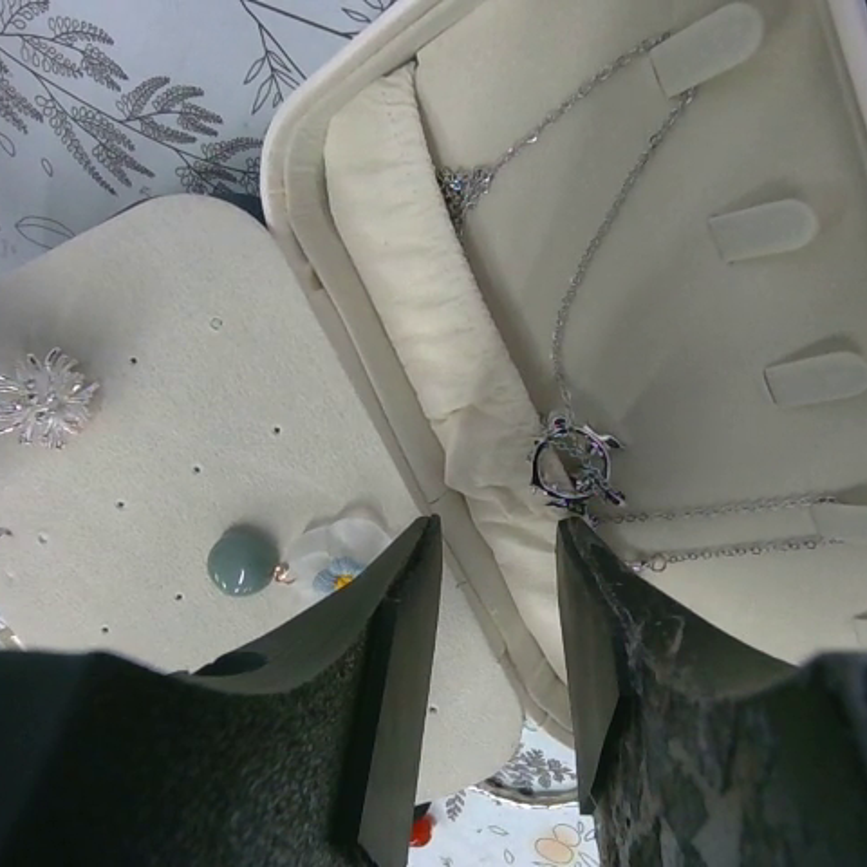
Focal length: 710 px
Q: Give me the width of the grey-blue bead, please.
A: 1.4 cm
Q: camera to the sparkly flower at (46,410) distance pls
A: 14.8 cm
